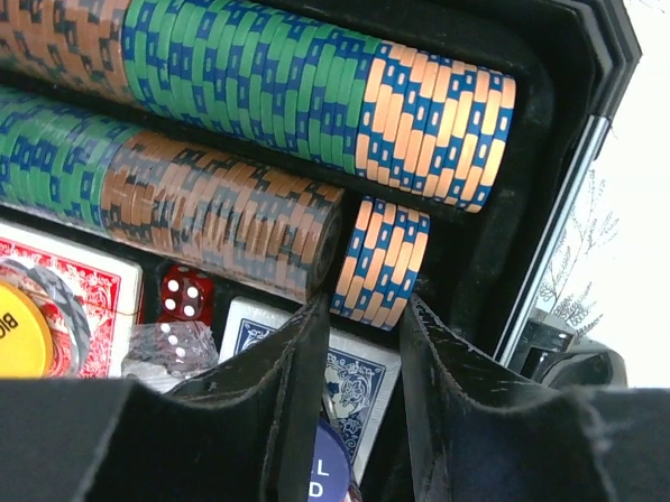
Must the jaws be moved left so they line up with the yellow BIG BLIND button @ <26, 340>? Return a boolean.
True
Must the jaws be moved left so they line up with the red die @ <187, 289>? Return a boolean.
True
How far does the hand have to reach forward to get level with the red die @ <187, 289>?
1.0 centimetres
